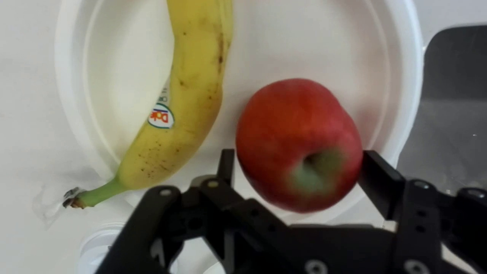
Hey, how wide's the red apple located at (293, 114)? Report lengths in millimetres. Roughly is fine. Format: JSON
Answer:
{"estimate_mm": 62}
Checking: how far is the red apple located at (293, 114) from the yellow banana located at (198, 83)? Report lengths in millimetres. Roughly is fine. Format: JSON
Answer:
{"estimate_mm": 57}
Depth check: which is nearer the camera, the yellow banana located at (198, 83) or the red apple located at (293, 114)? Format: JSON
Answer:
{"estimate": "red apple"}
